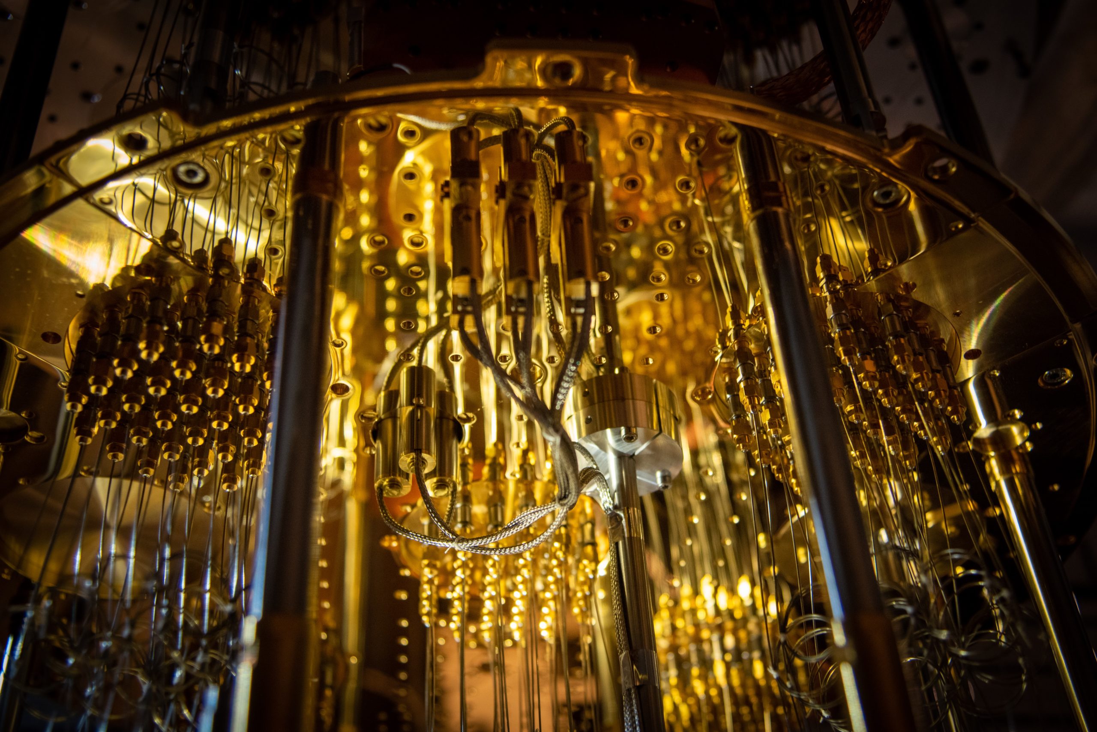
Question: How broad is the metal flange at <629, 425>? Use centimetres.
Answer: 4.4 centimetres.

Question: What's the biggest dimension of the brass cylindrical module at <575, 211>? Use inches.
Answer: 2.5 inches.

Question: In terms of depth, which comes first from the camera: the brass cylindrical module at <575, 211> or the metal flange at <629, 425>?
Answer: The brass cylindrical module.

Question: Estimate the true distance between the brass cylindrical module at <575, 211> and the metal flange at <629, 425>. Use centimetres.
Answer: 11.6 centimetres.

